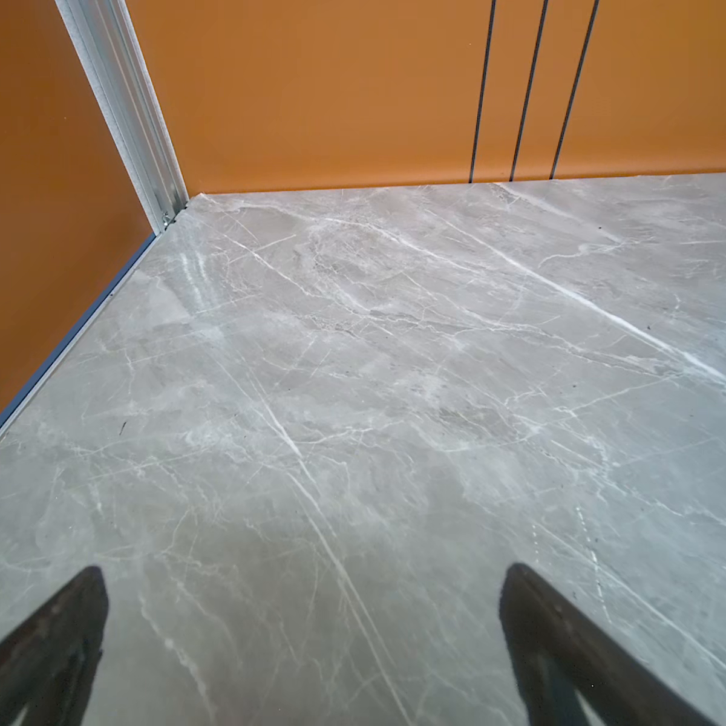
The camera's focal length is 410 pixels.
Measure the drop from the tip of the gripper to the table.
I'd estimate 77 mm.
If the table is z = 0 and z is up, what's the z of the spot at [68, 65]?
Its height is 130 mm.
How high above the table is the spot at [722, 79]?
It's 54 mm up.
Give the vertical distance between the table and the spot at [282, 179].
It's 0 mm up.
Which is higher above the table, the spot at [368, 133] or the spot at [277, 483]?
It's the spot at [368, 133].
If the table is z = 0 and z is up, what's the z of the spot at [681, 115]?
Its height is 31 mm.
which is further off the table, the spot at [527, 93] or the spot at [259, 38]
It's the spot at [259, 38].
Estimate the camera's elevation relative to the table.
It's 179 mm up.
